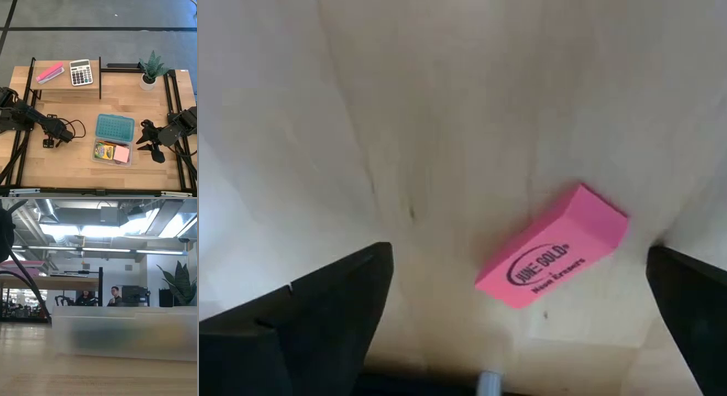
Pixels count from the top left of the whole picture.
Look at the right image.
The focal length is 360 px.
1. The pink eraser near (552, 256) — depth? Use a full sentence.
The z-distance from the camera to the pink eraser near (552, 256) is 103 mm.
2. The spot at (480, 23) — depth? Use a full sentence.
The z-distance from the camera to the spot at (480, 23) is 72 mm.
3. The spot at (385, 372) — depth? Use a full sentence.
The z-distance from the camera to the spot at (385, 372) is 189 mm.
